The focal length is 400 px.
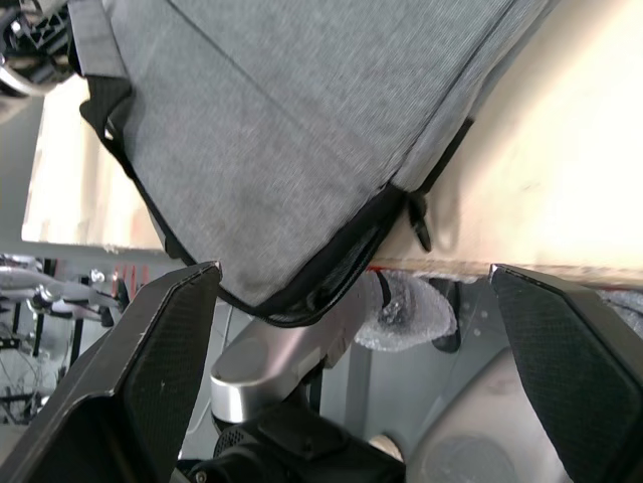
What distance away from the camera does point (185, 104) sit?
0.197m

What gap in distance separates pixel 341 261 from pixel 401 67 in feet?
0.246

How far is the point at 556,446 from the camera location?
0.078 m

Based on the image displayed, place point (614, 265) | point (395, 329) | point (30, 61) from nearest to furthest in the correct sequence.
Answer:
1. point (614, 265)
2. point (30, 61)
3. point (395, 329)

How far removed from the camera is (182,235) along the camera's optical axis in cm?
20.4

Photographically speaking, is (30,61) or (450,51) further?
(30,61)

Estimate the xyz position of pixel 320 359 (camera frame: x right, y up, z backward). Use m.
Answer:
(-0.004, -0.145, -0.474)

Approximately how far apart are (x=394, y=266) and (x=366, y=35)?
0.090m

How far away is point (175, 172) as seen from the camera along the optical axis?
0.670ft

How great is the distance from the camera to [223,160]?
18.7 centimetres

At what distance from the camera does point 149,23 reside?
0.207m

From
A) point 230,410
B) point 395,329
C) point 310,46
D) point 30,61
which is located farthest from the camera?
point 395,329

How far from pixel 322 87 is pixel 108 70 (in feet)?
0.452

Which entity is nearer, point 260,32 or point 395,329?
point 260,32

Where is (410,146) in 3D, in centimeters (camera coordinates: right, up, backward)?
(2.9, 3.1, -13.1)

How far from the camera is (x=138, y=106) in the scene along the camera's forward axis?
0.709 feet

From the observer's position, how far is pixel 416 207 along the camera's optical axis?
0.144 m

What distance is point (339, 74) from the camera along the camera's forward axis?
15.1 centimetres

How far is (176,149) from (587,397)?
0.196m

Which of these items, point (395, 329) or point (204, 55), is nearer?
point (204, 55)

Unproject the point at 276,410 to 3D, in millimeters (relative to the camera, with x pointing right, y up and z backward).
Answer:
(-45, -161, -371)

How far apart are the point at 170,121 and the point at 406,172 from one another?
0.133 meters
